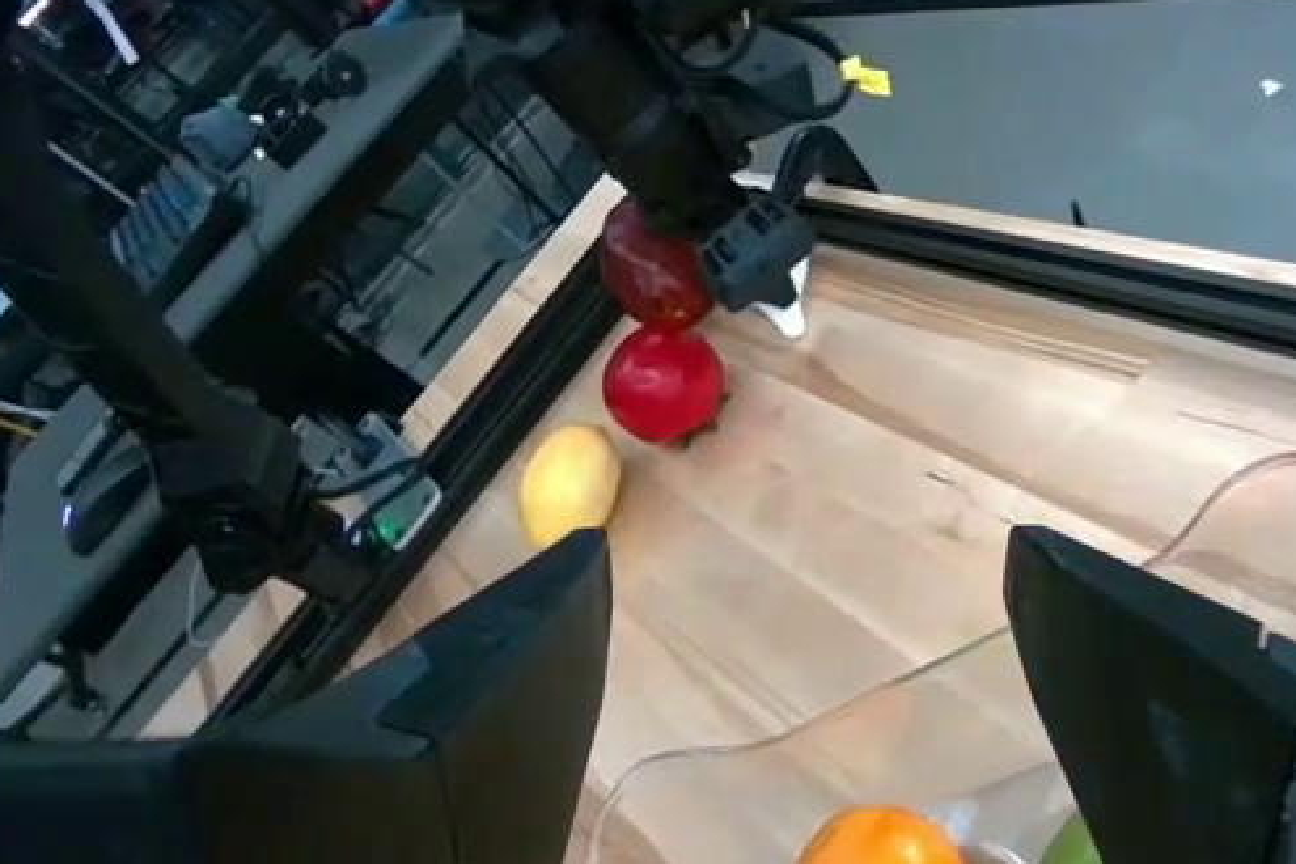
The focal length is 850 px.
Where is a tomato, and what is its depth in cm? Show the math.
Location: (661, 386)
Endpoints: (603, 376), (724, 397)
Size in the image = sqrt((724 - 603)**2 + (397 - 376)**2) = 123 px
Real size ~ 7.2 cm
Depth = focal length * real size / size in the image = 850 * 7.2 / 123 = 49.8 cm
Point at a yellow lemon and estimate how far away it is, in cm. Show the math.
Location: (574, 472)
Endpoints: (520, 500), (620, 462)
Size in the image = sqrt((620 - 520)**2 + (500 - 462)**2) = 107 px
Real size ~ 6.2 cm
Depth = focal length * real size / size in the image = 850 * 6.2 / 107 = 49.3 cm
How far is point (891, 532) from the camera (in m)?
0.399
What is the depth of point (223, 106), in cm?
102.5
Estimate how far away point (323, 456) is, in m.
0.705
